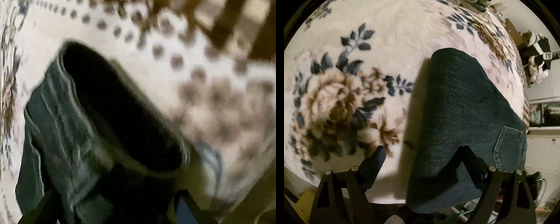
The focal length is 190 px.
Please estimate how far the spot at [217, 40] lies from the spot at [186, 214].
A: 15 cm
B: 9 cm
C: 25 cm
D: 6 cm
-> B
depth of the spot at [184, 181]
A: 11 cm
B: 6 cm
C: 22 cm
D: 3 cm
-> A
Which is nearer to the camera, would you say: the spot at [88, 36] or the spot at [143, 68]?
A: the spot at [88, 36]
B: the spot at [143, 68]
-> B
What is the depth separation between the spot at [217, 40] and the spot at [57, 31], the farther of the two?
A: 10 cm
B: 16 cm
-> A
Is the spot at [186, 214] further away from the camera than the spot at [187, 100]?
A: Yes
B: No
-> B
